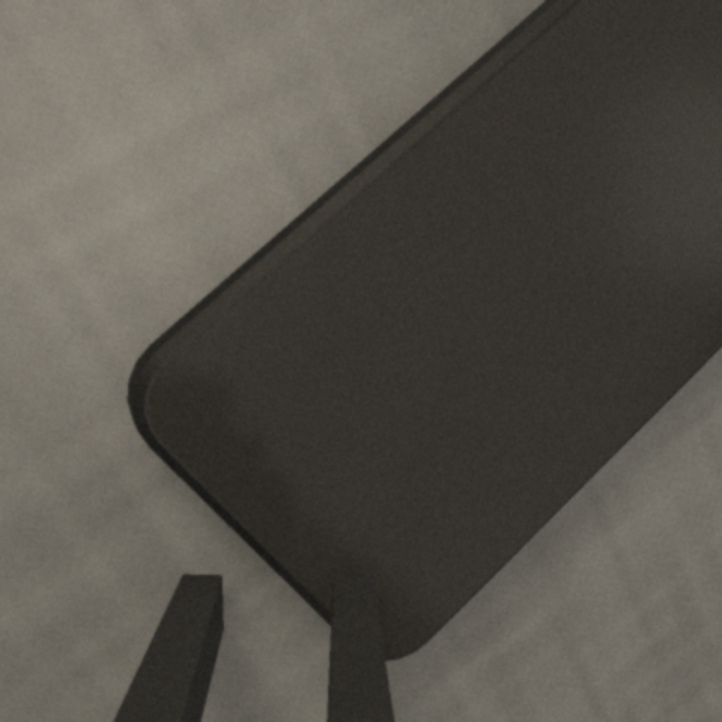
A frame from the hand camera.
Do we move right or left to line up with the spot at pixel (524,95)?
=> I'd say right.
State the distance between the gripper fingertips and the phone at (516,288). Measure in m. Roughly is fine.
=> Distance is 0.06 m.
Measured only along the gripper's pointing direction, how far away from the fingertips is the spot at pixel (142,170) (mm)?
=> Approx. 5 mm.
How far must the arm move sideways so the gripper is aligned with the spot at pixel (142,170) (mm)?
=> Approximately 17 mm left.
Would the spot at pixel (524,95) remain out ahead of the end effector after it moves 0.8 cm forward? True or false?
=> True.
